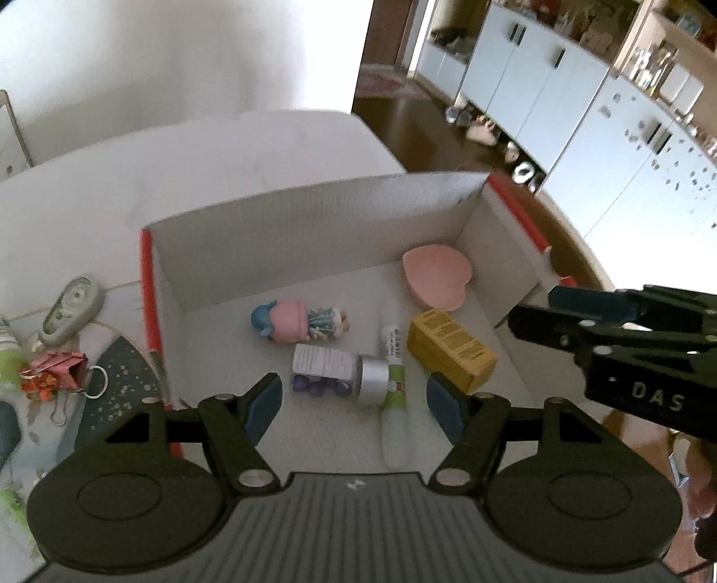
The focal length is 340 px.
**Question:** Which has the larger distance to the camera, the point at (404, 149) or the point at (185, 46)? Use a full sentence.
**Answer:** From the camera's viewpoint, the farther of the point at (404, 149) and the point at (185, 46) is the point at (404, 149).

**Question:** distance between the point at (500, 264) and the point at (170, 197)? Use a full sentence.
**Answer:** The estimated distance from the point at (170, 197) to the point at (500, 264) is 36.8 centimeters.

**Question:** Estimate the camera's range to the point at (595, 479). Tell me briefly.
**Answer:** The scene depth at the point at (595, 479) is 4.7 centimeters.

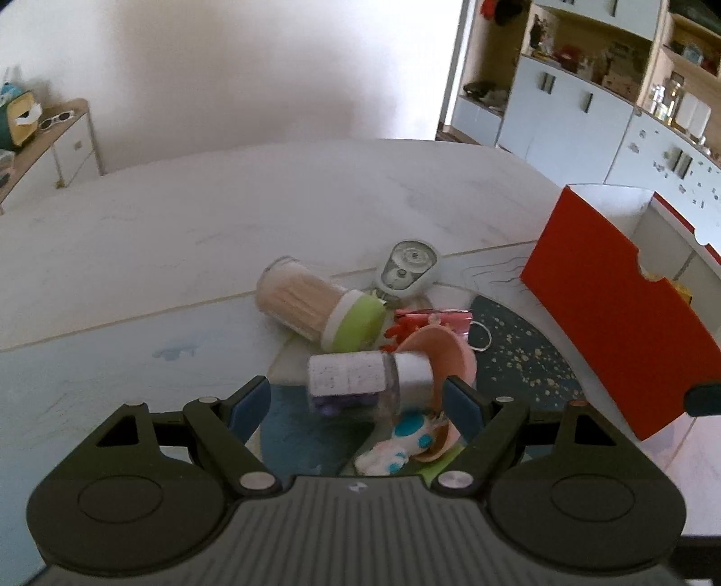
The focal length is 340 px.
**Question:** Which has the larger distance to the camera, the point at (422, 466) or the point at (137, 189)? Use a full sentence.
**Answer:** From the camera's viewpoint, the farther of the point at (422, 466) and the point at (137, 189) is the point at (137, 189).

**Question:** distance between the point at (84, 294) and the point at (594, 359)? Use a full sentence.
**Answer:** The estimated distance from the point at (594, 359) to the point at (84, 294) is 44.2 centimeters.

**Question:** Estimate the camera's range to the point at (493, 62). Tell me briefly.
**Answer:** The scene depth at the point at (493, 62) is 201.6 centimeters.

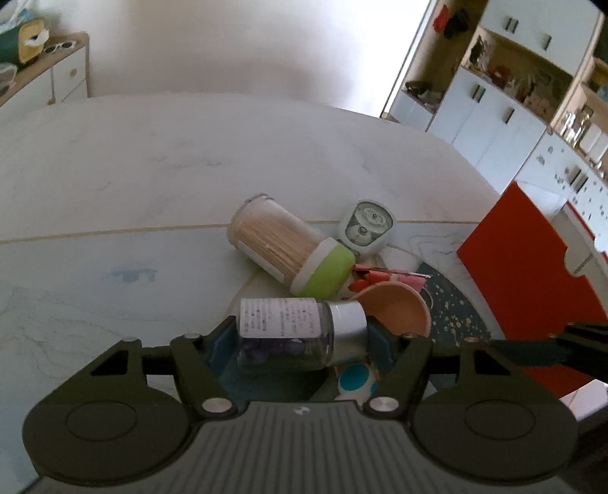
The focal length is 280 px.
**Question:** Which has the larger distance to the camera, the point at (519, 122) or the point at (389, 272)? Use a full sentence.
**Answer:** From the camera's viewpoint, the farther of the point at (519, 122) and the point at (389, 272) is the point at (519, 122).

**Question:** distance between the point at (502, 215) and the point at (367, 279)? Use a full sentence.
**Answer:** The estimated distance from the point at (367, 279) to the point at (502, 215) is 16.0 centimeters.

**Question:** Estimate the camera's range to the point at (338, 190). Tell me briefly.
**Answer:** The scene depth at the point at (338, 190) is 28.4 centimeters.

